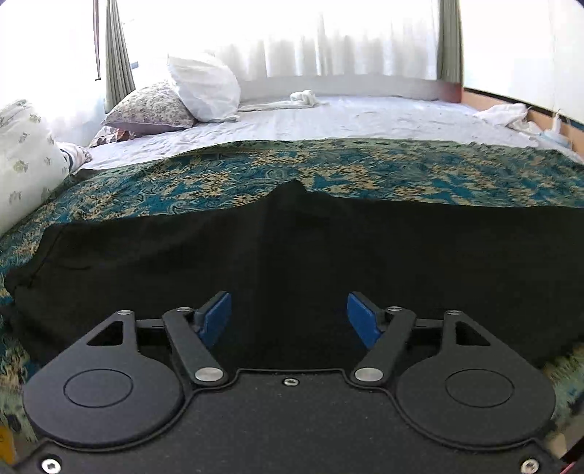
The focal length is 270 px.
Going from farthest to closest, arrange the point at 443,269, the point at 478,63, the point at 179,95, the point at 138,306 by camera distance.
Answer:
the point at 478,63 > the point at 179,95 > the point at 443,269 > the point at 138,306

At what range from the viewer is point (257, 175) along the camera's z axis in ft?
1.450

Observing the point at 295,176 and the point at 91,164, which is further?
the point at 91,164

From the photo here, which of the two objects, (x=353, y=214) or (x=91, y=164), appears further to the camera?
(x=91, y=164)

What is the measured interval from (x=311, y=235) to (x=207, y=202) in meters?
0.177

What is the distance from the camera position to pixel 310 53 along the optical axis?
139.6 cm

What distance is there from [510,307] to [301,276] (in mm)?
184

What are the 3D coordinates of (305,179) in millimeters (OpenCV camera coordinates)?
(23, -75, 409)

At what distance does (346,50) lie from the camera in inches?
54.99

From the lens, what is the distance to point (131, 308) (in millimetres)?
189

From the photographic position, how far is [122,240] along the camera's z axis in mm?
270

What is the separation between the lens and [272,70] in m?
1.455

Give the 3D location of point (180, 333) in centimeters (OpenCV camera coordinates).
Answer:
(-3.5, 3.3, 7.8)

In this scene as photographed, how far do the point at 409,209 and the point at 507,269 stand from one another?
0.448 ft

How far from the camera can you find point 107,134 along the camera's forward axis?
3.750 ft

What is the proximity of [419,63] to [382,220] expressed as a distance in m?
1.716

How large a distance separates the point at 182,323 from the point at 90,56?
2072 millimetres

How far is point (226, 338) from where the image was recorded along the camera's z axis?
6.92 inches

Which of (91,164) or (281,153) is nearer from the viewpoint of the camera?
(281,153)

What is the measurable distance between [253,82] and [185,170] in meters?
1.248

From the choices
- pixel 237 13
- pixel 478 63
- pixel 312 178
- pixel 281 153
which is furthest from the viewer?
pixel 237 13

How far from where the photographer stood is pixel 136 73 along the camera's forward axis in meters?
1.381

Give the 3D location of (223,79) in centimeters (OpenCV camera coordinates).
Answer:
(-29.7, -66.1, 104.8)
